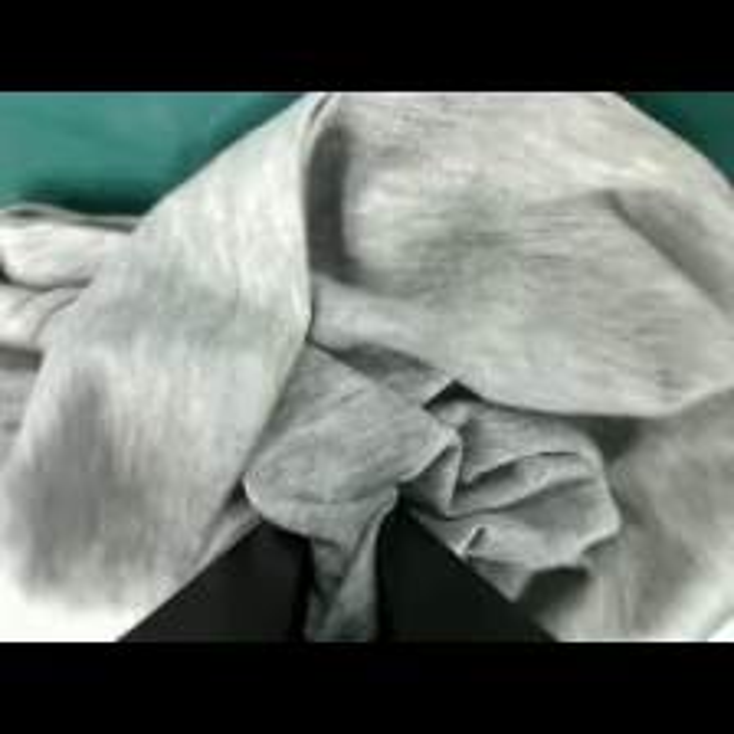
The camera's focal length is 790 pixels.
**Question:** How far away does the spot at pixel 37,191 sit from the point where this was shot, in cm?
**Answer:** About 14.8 cm

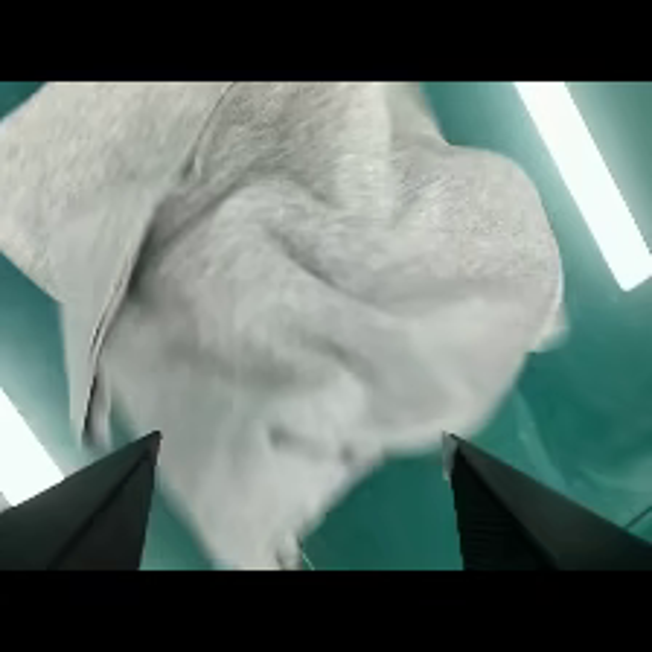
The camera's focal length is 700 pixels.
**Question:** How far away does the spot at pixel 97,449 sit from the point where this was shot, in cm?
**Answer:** About 37.4 cm

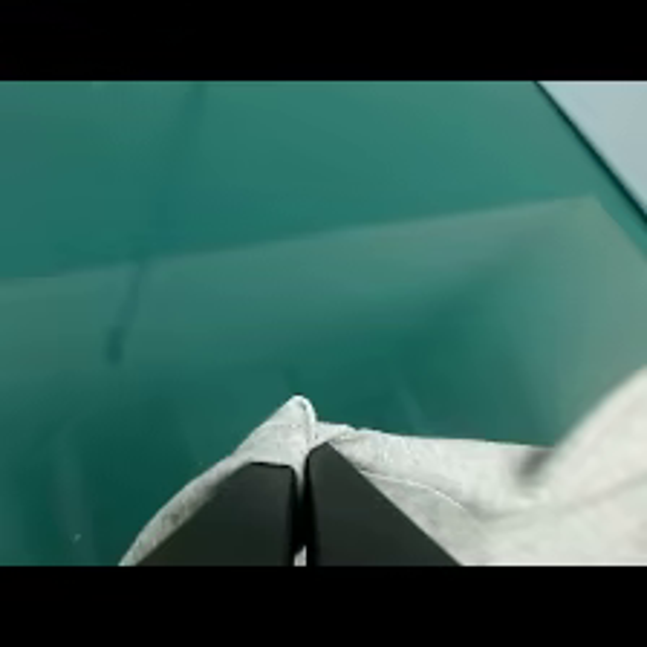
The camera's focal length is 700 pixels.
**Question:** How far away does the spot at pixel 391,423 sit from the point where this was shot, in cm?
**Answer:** About 70.4 cm

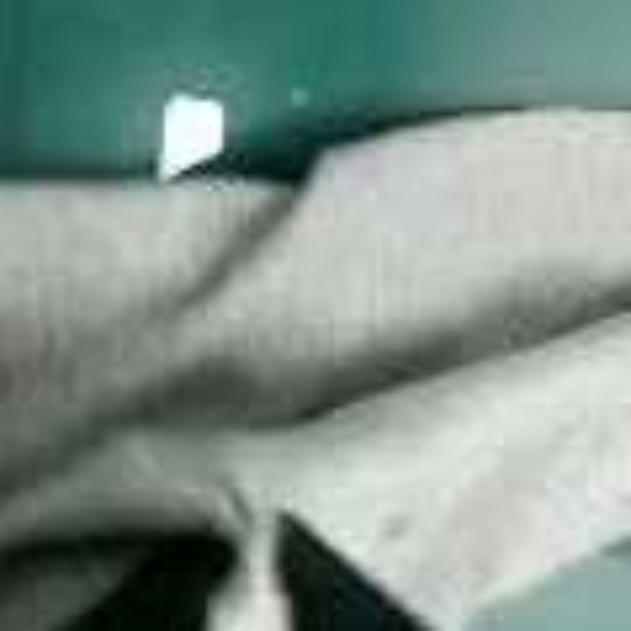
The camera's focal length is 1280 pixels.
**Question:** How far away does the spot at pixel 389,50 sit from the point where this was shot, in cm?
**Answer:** About 32.9 cm

